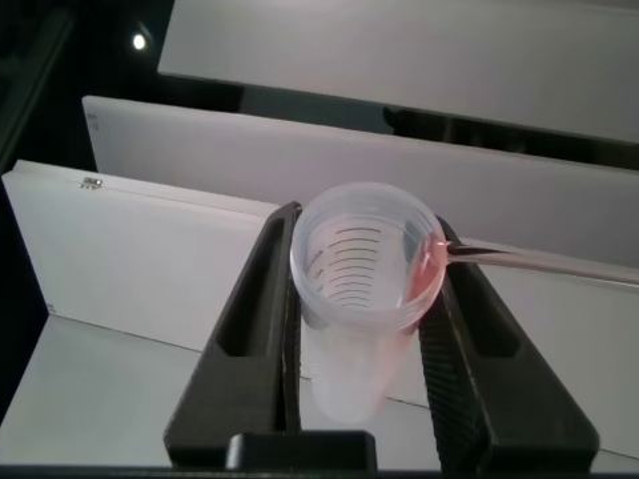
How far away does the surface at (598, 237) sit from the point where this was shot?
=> 96.5 centimetres, roughly.
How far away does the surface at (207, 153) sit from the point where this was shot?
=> 110.5 centimetres, roughly.
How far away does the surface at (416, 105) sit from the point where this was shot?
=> 137.1 centimetres, roughly.
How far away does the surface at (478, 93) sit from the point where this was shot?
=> 135.6 centimetres, roughly.
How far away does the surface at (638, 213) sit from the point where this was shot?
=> 92.6 centimetres, roughly.
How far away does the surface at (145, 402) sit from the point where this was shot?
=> 109.4 centimetres, roughly.
